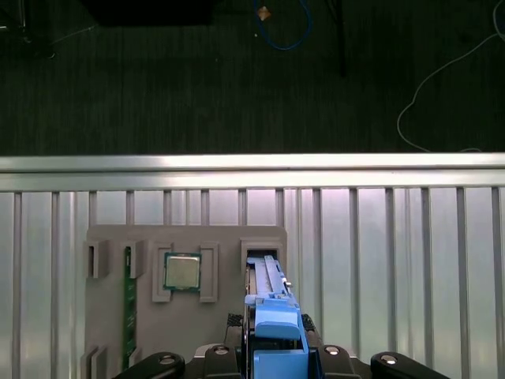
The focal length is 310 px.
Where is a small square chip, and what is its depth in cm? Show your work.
Location: (181, 264)
Opposite edges: (181, 289), (182, 253)
Apparent span = √((182 - 181)² + (289 - 253)²) = 36 px
True span ≈ 3.6 cm
Distance from the camera = focal length · true span / apparent span = 310 · 3.6 / 36 = 31.0 cm
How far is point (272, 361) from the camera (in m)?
0.114
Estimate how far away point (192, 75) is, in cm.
116.3
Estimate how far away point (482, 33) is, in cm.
121.3
